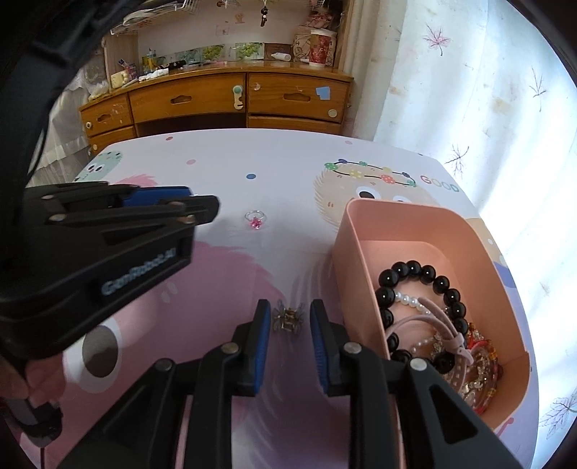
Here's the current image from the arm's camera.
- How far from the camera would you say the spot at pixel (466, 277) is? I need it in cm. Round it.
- Estimated at 15 cm.
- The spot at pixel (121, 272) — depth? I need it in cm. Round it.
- Roughly 5 cm from the viewpoint.
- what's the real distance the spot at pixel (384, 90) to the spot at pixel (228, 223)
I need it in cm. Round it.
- ~45 cm
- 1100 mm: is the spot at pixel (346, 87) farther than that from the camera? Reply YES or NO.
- NO
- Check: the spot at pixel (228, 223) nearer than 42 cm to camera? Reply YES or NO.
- YES
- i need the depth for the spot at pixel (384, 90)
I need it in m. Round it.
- I'd estimate 0.36 m.
